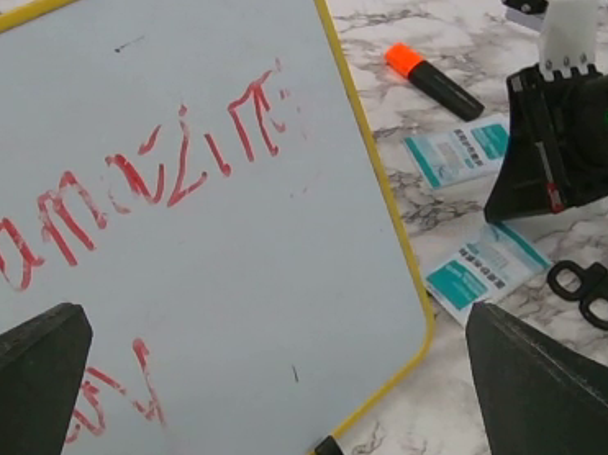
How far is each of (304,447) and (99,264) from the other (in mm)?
165

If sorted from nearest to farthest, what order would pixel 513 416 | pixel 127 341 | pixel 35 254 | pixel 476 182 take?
1. pixel 513 416
2. pixel 35 254
3. pixel 127 341
4. pixel 476 182

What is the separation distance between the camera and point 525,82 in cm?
41.5

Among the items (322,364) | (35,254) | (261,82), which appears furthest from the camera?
(322,364)

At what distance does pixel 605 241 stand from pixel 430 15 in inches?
11.85

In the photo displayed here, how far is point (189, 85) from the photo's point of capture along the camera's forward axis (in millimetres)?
295

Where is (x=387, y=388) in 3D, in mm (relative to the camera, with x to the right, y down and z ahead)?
(52, 101, 400)

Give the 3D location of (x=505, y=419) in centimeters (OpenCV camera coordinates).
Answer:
(3.8, 3.7, 12.1)

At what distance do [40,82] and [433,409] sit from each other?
0.308 meters

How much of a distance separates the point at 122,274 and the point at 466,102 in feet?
1.277

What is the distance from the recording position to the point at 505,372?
12.1cm

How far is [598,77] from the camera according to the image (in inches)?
17.46

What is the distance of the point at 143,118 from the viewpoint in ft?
0.935

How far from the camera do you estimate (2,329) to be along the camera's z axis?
0.262 m

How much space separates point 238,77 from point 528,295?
0.288 metres

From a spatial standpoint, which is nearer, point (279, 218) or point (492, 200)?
point (279, 218)

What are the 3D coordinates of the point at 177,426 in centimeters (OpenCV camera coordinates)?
(-6.3, 9.9, 31.6)

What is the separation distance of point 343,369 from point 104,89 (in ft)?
0.671

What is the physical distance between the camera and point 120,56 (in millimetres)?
276

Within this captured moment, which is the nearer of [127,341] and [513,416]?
[513,416]

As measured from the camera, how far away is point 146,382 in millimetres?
303

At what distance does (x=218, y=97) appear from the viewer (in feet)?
0.998

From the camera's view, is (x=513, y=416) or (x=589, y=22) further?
(x=589, y=22)
